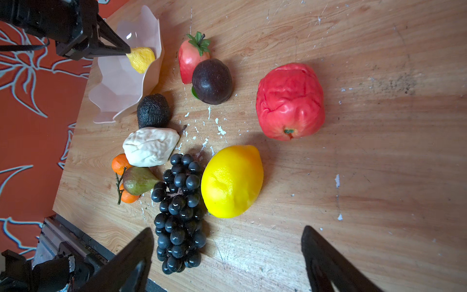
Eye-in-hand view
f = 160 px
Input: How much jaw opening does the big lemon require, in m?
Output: 0.071
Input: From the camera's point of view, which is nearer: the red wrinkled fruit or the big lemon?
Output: red wrinkled fruit
